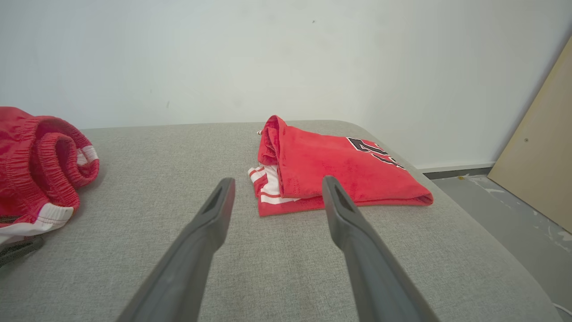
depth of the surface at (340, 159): 279 mm.
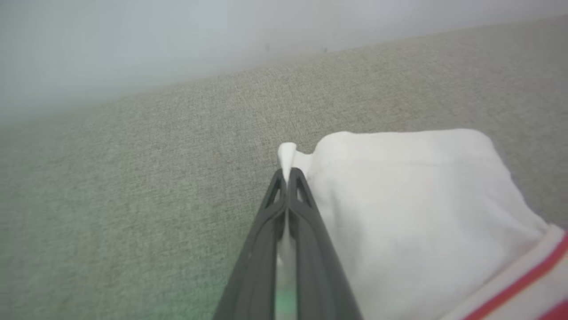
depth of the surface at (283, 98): 129 mm.
